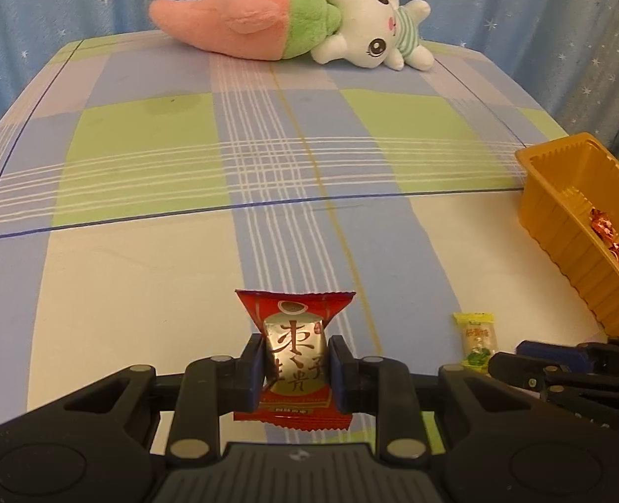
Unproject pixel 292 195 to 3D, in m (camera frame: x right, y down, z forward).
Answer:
(-0.013, -0.044, 0.290)

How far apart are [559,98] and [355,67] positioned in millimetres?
693

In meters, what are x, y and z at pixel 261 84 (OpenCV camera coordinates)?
(-0.055, -0.192, 0.393)

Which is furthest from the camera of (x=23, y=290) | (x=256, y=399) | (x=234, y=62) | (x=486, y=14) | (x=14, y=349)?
(x=486, y=14)

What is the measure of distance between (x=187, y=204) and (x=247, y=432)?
17.1 cm

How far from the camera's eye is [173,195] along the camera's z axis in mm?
274

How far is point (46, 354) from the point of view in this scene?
0.183m

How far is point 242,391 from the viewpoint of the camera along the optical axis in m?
0.096

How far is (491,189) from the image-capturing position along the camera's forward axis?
0.337m

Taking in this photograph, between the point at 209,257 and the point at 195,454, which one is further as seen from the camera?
the point at 209,257

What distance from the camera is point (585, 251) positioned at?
0.244 m

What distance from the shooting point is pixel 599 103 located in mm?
889

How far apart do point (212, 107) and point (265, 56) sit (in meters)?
0.117

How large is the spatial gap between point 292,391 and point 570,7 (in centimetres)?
101.1

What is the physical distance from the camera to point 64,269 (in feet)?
0.721

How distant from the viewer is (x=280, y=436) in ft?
0.597

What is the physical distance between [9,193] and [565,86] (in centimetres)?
111.6

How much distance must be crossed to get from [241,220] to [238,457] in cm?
22.3

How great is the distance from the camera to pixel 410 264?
0.871 ft

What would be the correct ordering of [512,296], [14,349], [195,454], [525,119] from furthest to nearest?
1. [525,119]
2. [512,296]
3. [14,349]
4. [195,454]

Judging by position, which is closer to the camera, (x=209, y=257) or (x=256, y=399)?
(x=256, y=399)

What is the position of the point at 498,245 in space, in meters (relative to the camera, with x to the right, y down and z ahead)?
(0.164, -0.005, 0.292)

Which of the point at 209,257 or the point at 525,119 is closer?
the point at 209,257
